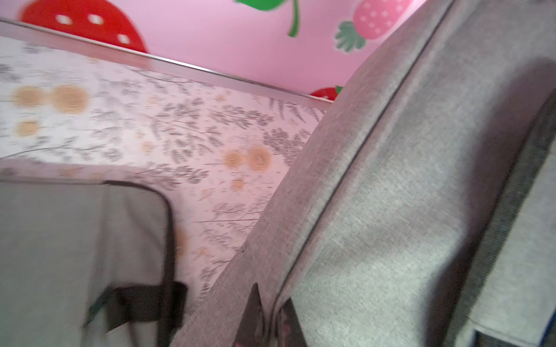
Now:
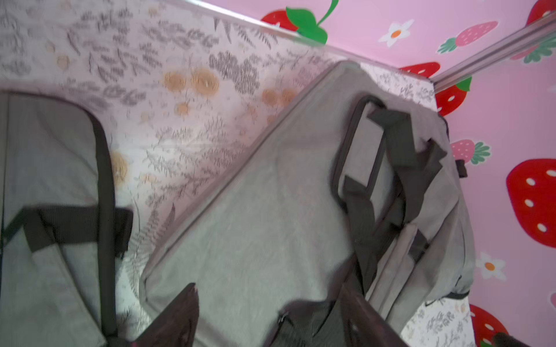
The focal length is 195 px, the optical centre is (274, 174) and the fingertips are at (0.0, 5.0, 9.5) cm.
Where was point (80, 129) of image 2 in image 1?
[153, 209]
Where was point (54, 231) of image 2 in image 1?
[128, 309]
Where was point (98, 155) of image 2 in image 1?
[166, 234]
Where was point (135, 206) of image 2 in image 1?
[189, 279]
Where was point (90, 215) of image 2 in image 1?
[155, 293]
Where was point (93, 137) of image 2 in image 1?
[162, 215]
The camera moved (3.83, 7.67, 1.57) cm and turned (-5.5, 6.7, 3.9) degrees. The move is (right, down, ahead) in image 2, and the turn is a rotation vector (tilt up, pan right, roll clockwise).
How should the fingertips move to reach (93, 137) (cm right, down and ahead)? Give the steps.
In image 1: (162, 215)
Lens distortion: small
Corrected for the turn = (162, 215) rotated by (5.5, -6.7, -3.9) degrees = (134, 207)
Parallax in y = 207 - 137 = 70 px
Pixels from centre = 207 - 174 = 33 px
Depth = (focal length * move down - pixels from centre * move ahead) / parallax = (195 * 7.67 - 33 * 1.57) / 70 = (1495.65 - 51.81) / 70 = 1443.84 / 70 = 20.6 cm
Right of the camera ~ -19.2 cm
Down from the camera ~ -3.8 cm
Offset = (right, down, depth) - fingertips = (-19.2, -3.8, 20.6) - (0.0, 5.0, 9.5) = (-19.2, -8.8, 11.1) cm
Between the fingers? no
